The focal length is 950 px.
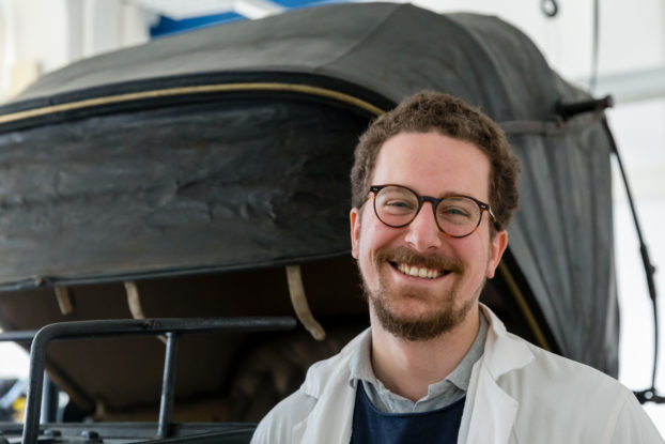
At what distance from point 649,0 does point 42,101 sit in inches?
250

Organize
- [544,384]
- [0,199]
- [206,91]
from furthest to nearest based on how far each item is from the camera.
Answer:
[0,199] > [206,91] > [544,384]

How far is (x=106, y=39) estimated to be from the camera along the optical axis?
7426 millimetres

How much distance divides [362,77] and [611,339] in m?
1.20

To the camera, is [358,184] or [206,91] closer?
[358,184]

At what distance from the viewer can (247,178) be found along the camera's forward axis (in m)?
2.08

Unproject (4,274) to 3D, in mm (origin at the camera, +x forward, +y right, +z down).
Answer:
(2373, -815, 130)

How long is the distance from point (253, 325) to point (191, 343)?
0.87 metres

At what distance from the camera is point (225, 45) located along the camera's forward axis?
7.62 feet

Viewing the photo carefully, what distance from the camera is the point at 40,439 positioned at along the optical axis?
1835 millimetres

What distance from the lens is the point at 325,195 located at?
6.59ft

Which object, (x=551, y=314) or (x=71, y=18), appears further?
(x=71, y=18)

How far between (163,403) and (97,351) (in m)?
1.08

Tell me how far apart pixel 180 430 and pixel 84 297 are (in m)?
0.80

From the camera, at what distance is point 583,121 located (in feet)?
8.25

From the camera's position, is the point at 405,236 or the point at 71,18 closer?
the point at 405,236

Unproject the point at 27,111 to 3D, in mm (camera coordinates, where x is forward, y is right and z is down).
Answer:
(2258, -722, -261)

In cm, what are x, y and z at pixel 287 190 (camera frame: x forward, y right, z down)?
(204, -10, -7)

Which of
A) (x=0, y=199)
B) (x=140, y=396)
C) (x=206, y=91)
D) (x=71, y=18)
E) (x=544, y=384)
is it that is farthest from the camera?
(x=71, y=18)

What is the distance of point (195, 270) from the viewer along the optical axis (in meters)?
2.08

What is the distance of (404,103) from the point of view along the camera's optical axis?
1.58m

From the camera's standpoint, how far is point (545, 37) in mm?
7891

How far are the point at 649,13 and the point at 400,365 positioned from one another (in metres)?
6.74
